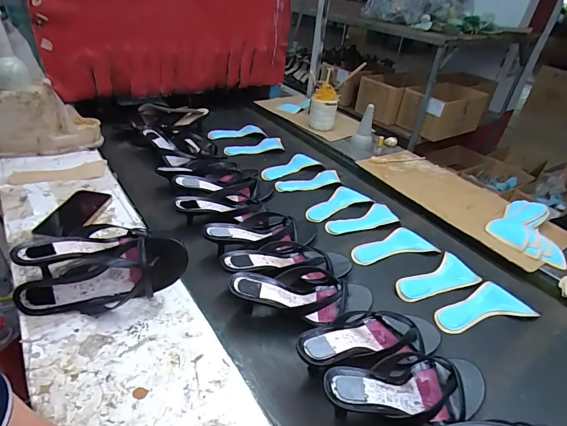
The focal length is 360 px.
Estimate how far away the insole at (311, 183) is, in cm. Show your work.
Edges: (276, 190), (338, 175)
True span ≈ 18.1 cm
Span in pixels = √((338 − 276)² + (190 − 175)²) = 64 px
Depth = focal length × true span / span in pixels = 360 × 18.1 / 64 = 101.8 cm
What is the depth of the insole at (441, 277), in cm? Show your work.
Edges: (397, 294), (474, 272)
True span ≈ 16.1 cm
Span in pixels = √((474 − 397)² + (294 − 272)²) = 80 px
Depth = focal length × true span / span in pixels = 360 × 16.1 / 80 = 72.5 cm
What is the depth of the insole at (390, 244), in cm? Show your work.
Edges: (351, 258), (433, 244)
True span ≈ 18.5 cm
Span in pixels = √((433 − 351)² + (258 − 244)²) = 83 px
Depth = focal length × true span / span in pixels = 360 × 18.5 / 83 = 80.2 cm
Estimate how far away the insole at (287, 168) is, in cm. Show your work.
Edges: (261, 177), (316, 160)
True span ≈ 17.2 cm
Span in pixels = √((316 − 261)² + (177 − 160)²) = 58 px
Depth = focal length × true span / span in pixels = 360 × 17.2 / 58 = 106.8 cm
